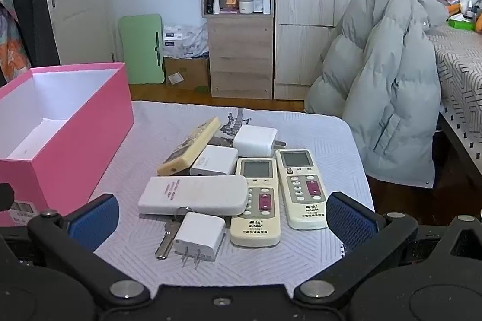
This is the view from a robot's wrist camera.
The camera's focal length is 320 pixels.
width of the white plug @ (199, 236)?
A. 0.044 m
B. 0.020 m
A. 0.044 m
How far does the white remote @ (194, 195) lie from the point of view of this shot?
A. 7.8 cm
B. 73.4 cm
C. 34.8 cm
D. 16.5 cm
C. 34.8 cm
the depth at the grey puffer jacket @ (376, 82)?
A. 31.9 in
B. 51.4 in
A. 31.9 in
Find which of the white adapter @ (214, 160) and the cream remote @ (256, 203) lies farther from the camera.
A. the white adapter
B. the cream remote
A. the white adapter
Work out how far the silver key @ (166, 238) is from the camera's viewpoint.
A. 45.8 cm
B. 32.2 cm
B. 32.2 cm
